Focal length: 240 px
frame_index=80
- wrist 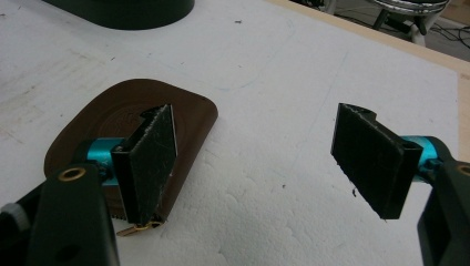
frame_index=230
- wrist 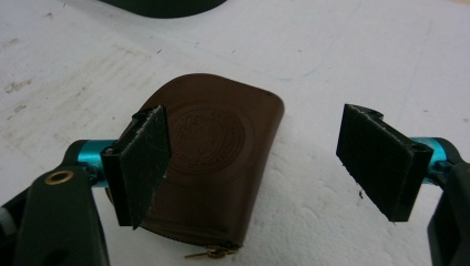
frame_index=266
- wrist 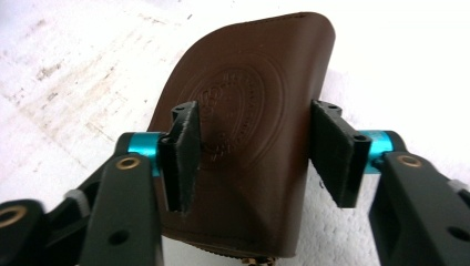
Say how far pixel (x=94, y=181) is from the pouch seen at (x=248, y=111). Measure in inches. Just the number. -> 2.4
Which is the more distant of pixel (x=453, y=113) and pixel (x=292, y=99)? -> pixel (x=453, y=113)
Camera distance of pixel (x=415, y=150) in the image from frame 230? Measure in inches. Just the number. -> 2.9
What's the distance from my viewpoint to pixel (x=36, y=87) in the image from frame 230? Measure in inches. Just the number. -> 8.2
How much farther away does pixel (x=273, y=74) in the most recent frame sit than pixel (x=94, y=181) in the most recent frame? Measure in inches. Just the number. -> 1.2
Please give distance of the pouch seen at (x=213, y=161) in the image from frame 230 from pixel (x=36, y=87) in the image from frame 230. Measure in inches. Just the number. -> 7.3
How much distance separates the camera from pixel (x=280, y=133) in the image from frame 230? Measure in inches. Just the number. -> 6.8
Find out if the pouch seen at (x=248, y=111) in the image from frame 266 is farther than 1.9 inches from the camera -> yep
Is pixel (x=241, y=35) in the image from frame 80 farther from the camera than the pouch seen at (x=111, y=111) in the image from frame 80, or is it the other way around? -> pixel (x=241, y=35) in the image from frame 80
